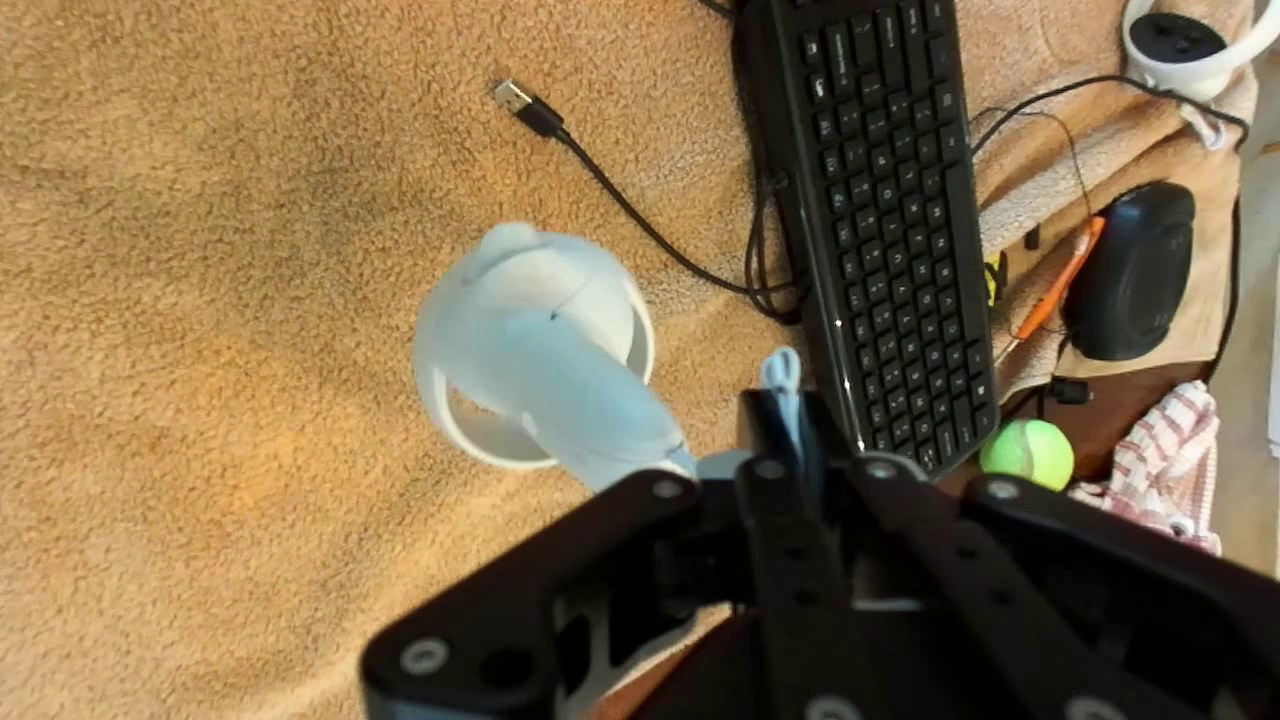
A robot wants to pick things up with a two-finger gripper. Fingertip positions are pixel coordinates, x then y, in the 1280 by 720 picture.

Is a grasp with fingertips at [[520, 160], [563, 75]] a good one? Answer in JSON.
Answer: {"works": true}

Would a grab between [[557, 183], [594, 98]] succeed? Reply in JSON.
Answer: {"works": false, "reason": "slips"}

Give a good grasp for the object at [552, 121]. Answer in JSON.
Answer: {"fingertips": [[507, 154], [567, 80]]}

